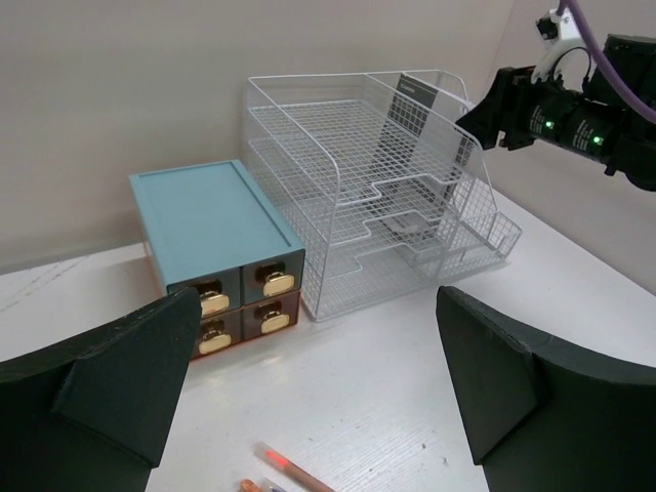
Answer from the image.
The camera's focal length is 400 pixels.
From the camera's view, does the brass handle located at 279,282 sit left or right of the gripper? -> left
Does the teal drawer box located at 217,238 lie more than 800 mm away from the gripper's fingertips in a direct line? True or false? -> False
